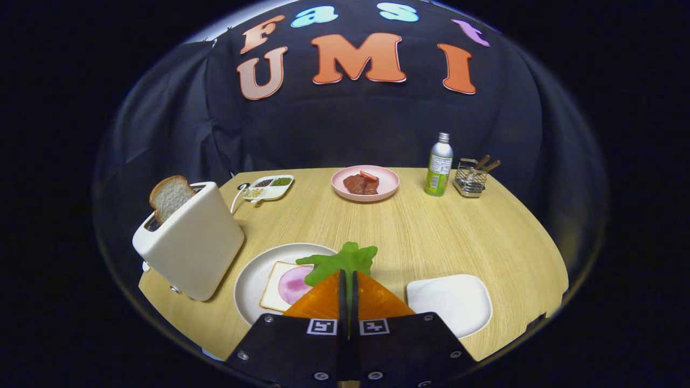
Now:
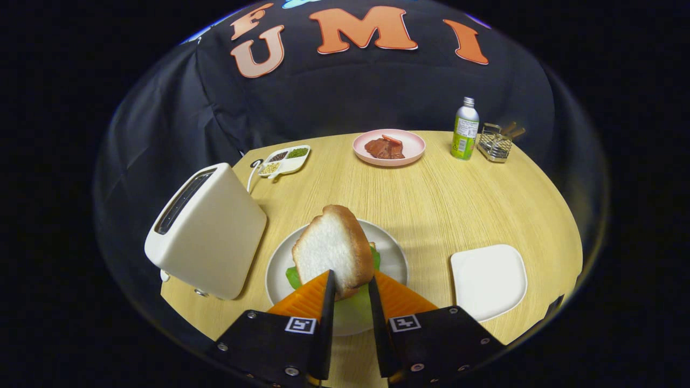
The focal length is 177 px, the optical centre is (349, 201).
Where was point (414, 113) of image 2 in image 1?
[396, 150]
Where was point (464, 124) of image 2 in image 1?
[437, 160]
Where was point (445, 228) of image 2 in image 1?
[406, 259]
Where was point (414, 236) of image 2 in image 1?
[375, 265]
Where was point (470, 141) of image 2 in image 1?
[443, 178]
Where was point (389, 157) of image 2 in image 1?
[363, 193]
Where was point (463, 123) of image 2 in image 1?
[436, 160]
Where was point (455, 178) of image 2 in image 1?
[424, 213]
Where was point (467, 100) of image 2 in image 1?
[442, 136]
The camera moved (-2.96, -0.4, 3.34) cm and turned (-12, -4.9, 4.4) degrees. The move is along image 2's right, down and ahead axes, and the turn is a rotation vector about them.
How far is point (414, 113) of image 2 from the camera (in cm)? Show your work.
In image 1: (396, 150)
Lens distortion: too large to triangulate
Estimated depth ≈ 58.5 cm
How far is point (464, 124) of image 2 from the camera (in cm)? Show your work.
In image 1: (437, 160)
Lens distortion: too large to triangulate
Estimated depth ≈ 32.9 cm
